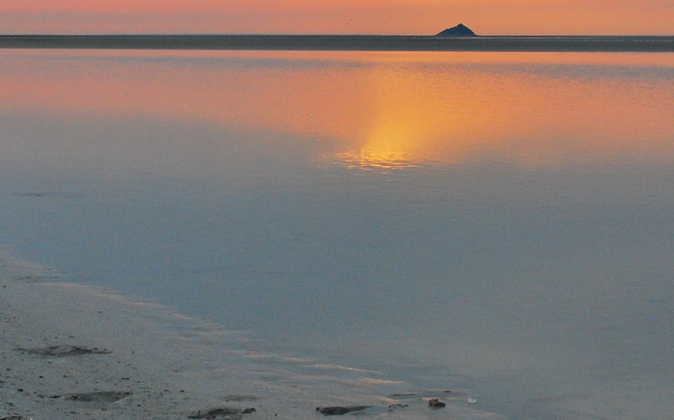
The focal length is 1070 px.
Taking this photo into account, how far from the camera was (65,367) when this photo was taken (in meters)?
7.85

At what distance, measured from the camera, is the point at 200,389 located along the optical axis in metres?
7.51

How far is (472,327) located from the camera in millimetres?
9427

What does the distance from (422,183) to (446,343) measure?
9561mm

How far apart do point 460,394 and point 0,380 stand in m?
3.19

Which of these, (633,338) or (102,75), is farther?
(102,75)

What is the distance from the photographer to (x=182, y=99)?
1579 inches

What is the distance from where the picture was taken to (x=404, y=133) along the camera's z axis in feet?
90.5

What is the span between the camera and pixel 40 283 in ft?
35.7

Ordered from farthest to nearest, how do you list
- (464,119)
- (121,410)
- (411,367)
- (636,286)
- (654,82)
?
(654,82)
(464,119)
(636,286)
(411,367)
(121,410)

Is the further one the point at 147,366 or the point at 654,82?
the point at 654,82

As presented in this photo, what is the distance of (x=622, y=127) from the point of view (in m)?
28.8

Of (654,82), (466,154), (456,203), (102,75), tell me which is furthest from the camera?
(102,75)

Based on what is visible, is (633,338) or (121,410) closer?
(121,410)

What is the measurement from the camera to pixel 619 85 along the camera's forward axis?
50.2 m

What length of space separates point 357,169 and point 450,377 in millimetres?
12350

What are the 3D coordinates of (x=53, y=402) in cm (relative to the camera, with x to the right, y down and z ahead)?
(-182, 124, 697)

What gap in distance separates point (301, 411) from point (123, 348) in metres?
2.02

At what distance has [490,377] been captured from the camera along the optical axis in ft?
26.2

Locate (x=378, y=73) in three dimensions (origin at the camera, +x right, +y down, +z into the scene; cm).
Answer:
(266, -872, 6811)

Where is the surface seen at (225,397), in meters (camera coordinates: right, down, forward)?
(-0.76, 1.28, 7.32)

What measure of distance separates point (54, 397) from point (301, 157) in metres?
15.2

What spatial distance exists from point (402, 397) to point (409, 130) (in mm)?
21246
